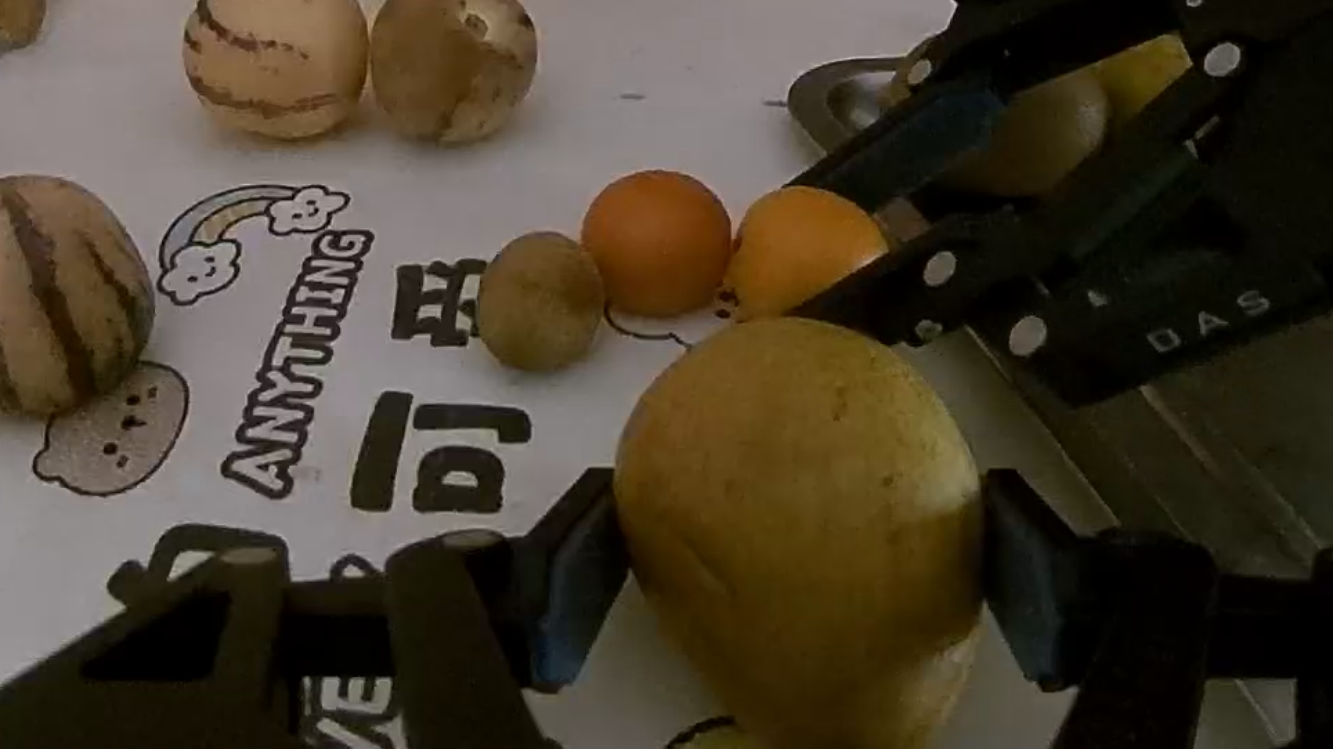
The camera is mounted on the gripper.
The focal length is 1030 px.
Select the object that is smaller in real life: the orange located at [804, 241] or the brownish melon.
orange
In comparison with the large yellow-green fruit located at [797, 506], is the brownish melon positioned left or right in the photo?
left
To end up at the orange located at [804, 241], should the brownish melon be nudged left or right?
right
Which way, closer to the camera or farther from it, must the large yellow-green fruit located at [797, 506] be carried to arrive at the orange located at [804, 241]?
farther
